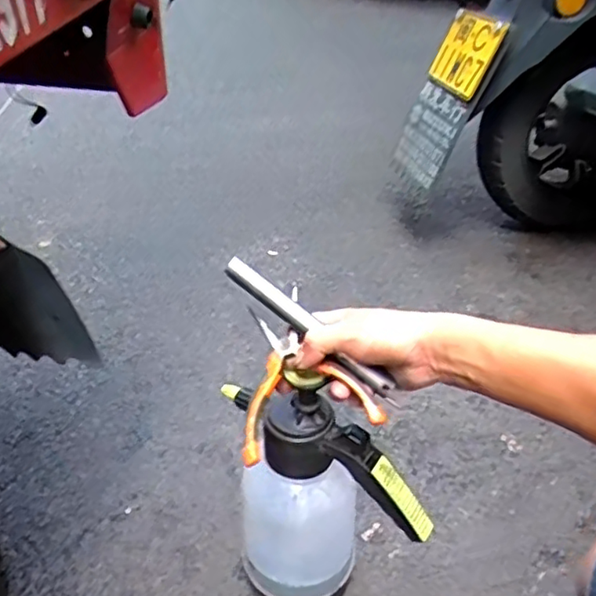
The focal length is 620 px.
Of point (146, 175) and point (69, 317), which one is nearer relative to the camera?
point (69, 317)

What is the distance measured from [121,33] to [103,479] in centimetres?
56.4

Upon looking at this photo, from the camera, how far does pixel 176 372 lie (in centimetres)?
99.9

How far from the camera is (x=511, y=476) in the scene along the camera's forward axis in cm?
85.5

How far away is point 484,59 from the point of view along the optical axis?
1074 millimetres

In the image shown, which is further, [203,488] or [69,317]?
[203,488]

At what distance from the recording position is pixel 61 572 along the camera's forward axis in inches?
28.86

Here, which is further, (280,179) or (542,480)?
(280,179)

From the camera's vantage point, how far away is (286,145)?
1.674m

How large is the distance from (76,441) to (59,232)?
587mm

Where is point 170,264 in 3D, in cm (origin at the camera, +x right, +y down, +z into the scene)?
(-25.3, -6.6, 122.6)

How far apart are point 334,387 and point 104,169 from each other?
4.036 feet

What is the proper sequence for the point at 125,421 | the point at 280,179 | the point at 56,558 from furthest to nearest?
the point at 280,179 → the point at 125,421 → the point at 56,558

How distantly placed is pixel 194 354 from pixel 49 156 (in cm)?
86.7

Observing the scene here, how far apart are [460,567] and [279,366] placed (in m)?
0.408

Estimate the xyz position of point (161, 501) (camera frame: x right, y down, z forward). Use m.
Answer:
(-0.180, 0.268, 0.812)

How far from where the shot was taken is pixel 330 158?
158.1 cm

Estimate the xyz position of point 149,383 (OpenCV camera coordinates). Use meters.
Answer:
(-0.236, 0.135, 0.980)

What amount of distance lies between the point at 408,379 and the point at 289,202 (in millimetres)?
941

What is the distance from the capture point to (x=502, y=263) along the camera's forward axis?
1.222 metres

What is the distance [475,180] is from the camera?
1495 millimetres

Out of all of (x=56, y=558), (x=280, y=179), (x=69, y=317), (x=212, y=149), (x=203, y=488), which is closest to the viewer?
(x=69, y=317)

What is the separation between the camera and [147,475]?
84.3 cm
